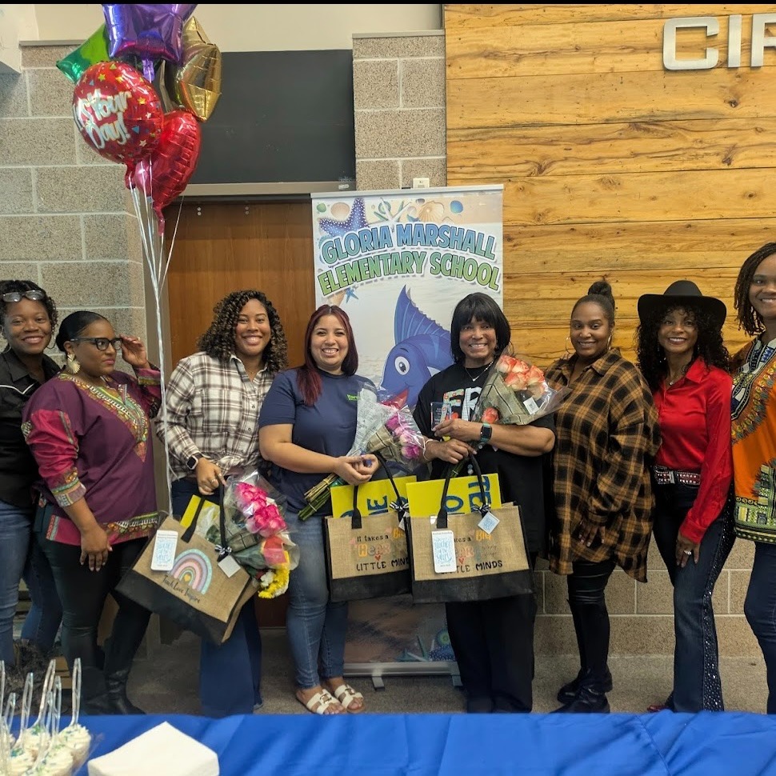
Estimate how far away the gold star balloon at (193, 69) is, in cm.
242.2
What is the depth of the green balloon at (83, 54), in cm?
234.8
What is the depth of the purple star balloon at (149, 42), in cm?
225.0
